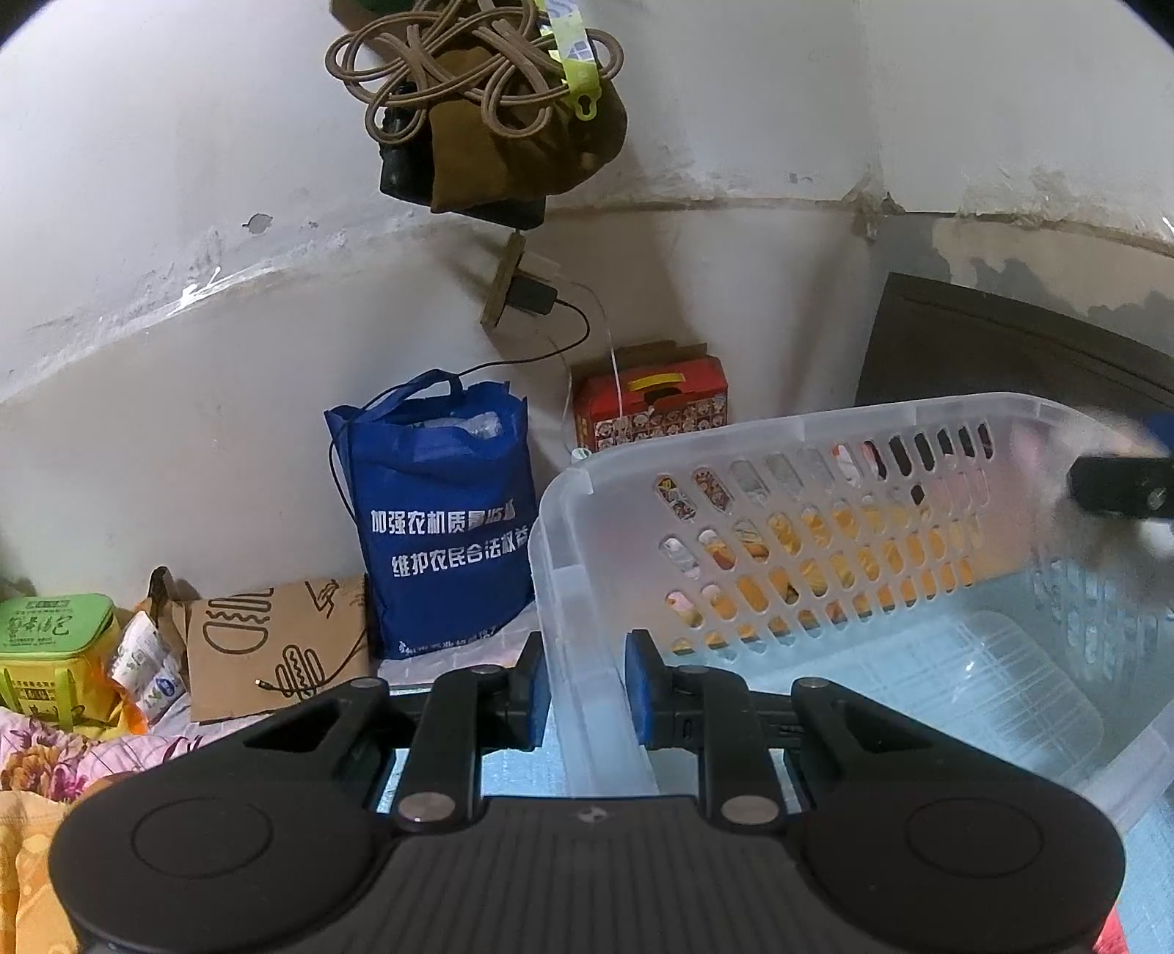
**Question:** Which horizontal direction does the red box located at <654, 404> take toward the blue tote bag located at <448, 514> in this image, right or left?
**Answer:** left

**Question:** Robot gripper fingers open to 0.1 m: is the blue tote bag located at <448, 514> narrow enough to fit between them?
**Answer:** no

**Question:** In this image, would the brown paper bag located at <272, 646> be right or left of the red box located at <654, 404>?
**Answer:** left

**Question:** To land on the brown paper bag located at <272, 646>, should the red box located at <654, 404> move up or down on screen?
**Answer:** down

